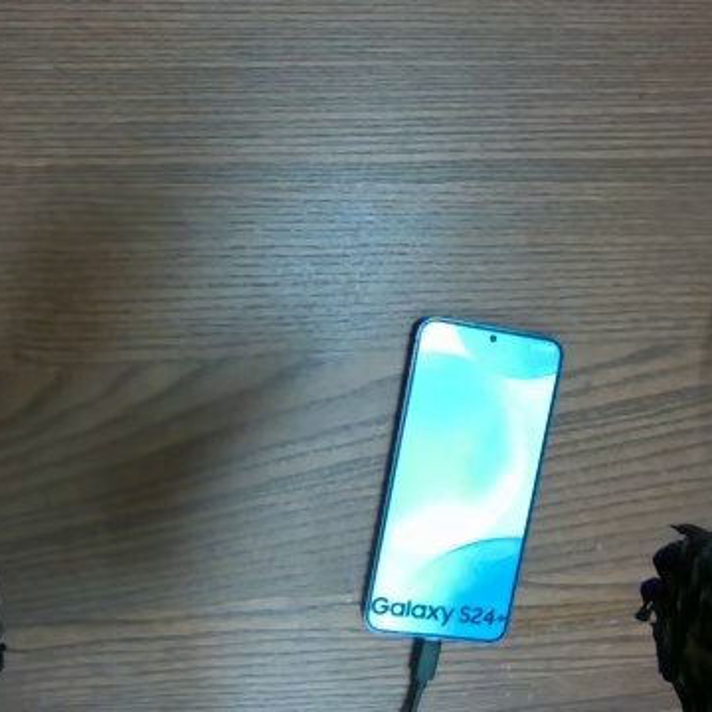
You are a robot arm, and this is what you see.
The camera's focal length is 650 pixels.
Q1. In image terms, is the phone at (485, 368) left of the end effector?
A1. no

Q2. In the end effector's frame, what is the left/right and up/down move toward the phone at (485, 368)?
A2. 8.6 centimetres right; 6.9 centimetres down

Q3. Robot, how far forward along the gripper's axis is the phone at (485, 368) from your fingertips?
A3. 20.5 centimetres

